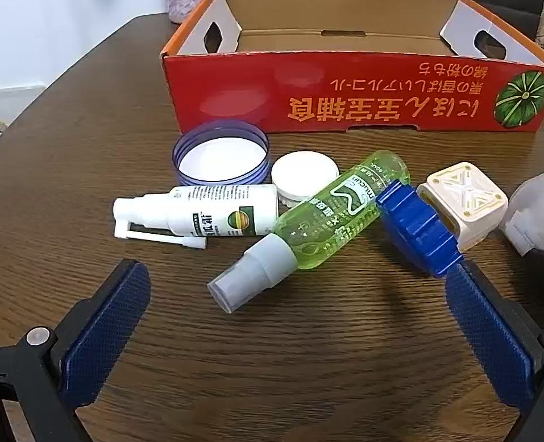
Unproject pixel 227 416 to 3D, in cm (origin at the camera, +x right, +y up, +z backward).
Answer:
(-2.1, -8.7, -13.6)

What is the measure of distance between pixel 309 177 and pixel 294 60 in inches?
3.07

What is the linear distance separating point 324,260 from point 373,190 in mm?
45

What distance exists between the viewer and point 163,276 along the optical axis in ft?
0.606

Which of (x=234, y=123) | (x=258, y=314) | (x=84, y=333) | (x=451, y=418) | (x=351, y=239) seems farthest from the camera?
(x=234, y=123)

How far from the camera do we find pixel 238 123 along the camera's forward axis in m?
0.246

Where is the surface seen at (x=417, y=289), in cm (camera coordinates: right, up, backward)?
(7.4, -3.8, -17.0)

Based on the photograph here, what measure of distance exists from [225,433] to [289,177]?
0.144 m

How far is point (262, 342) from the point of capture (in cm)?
15.9

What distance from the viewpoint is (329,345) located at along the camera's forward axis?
15.6 centimetres

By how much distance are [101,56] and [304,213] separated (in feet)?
1.316

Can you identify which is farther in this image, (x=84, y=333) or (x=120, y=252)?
(x=120, y=252)

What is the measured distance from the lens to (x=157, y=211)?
0.609 feet

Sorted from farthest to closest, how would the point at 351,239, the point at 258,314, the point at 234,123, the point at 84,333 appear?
1. the point at 234,123
2. the point at 351,239
3. the point at 258,314
4. the point at 84,333

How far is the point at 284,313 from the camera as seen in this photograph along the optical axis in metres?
0.168

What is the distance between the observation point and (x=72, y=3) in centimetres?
52.9

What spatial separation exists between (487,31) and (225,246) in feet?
1.172

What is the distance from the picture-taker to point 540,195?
0.514 feet

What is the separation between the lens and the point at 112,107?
30.5 cm

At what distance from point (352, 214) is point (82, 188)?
0.192 metres

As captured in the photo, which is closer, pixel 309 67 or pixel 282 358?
pixel 282 358

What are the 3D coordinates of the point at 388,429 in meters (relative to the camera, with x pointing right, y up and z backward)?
(0.047, -0.093, -0.126)

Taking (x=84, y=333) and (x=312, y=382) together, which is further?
(x=312, y=382)
